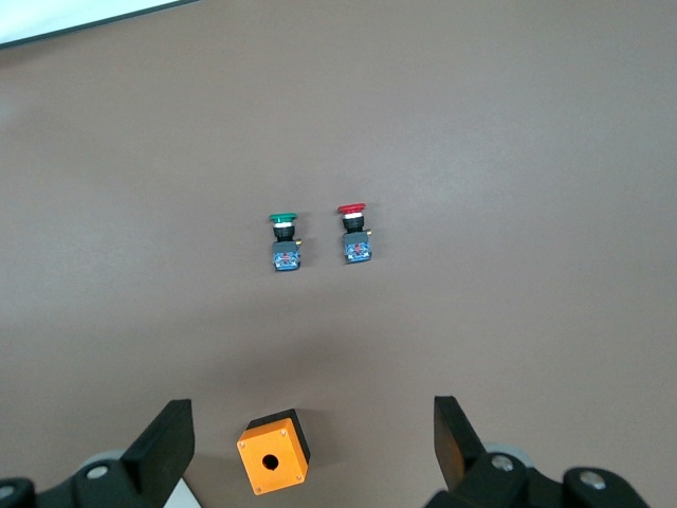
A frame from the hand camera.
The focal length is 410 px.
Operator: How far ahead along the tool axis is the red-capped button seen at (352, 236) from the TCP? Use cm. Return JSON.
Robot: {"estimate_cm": 39.4}
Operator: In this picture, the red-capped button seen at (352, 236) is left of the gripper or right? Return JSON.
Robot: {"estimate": "right"}
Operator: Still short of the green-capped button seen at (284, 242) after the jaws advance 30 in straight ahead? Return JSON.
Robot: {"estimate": false}
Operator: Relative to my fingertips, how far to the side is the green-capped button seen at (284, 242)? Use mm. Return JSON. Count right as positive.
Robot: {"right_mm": -63}
